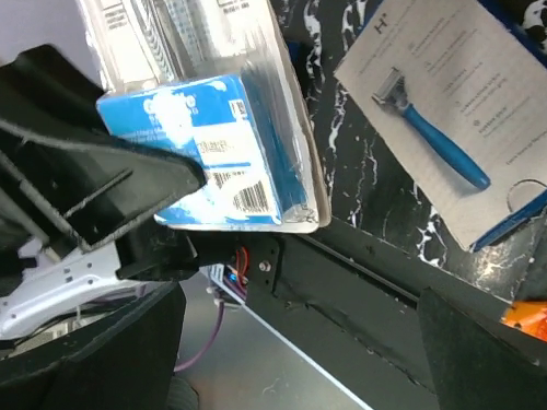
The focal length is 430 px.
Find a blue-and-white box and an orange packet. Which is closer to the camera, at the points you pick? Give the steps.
Blue-and-white box: pixel (211, 120), depth ≈ 17.6 cm
Orange packet: pixel (544, 320), depth ≈ 28.2 cm
Depths: 17.6 < 28.2
Closer: blue-and-white box
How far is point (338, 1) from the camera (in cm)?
39.8
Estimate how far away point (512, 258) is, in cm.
31.2
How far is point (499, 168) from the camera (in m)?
0.28
